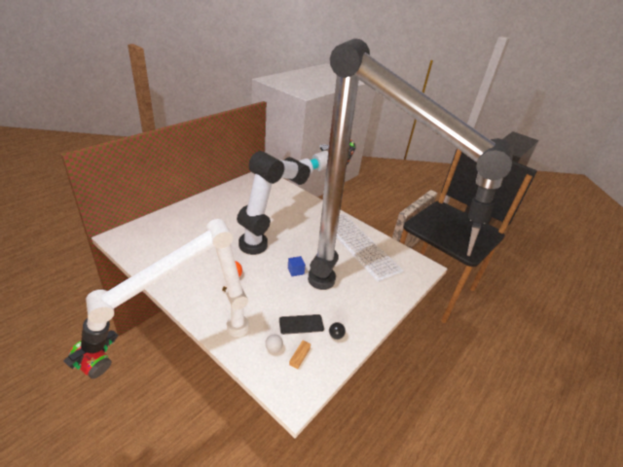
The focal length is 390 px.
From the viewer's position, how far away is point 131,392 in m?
1.71

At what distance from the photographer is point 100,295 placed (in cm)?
92.3

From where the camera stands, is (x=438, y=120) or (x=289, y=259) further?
(x=289, y=259)

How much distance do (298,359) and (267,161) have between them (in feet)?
2.24

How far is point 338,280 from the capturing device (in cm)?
150.8

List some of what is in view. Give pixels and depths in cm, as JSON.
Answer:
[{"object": "block", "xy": [296, 266], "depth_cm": 147.1}, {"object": "keyboard", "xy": [366, 250], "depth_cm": 164.5}, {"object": "ball", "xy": [274, 342], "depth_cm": 118.9}]

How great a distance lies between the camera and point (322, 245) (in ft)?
4.46

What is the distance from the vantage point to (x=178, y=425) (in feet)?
5.31

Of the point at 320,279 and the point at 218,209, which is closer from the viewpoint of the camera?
the point at 320,279

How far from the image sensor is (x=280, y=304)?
1384mm

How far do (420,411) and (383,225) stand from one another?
1.43 m

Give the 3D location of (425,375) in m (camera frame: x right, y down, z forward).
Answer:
(0.566, 0.701, 1.931)

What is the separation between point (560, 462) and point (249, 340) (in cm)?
146.4

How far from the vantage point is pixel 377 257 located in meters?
1.62

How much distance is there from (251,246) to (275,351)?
495 millimetres

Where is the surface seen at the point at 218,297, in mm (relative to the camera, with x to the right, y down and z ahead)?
(-329, 225, 1379)

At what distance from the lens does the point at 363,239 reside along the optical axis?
1.70 m

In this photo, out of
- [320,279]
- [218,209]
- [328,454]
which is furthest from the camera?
[218,209]
